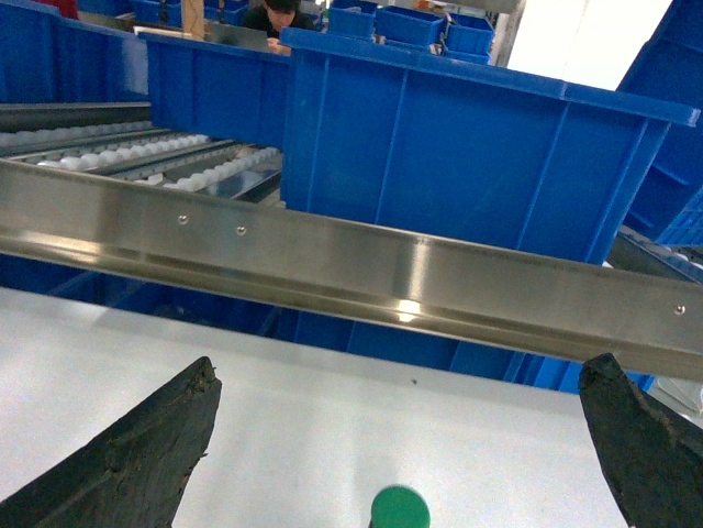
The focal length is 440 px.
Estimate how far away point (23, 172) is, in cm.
40.8
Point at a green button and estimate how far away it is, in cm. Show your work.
Position in the image: (399, 508)
Opposite edges: (371, 506), (427, 506)
Size in pixels = 427 − 371 = 56 px
True size ≈ 3.6 cm
Distance = focal length × true size ÷ size in pixels = 440 × 3.6 ÷ 56 = 28.3 cm
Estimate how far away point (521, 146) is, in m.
0.376
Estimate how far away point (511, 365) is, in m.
0.784
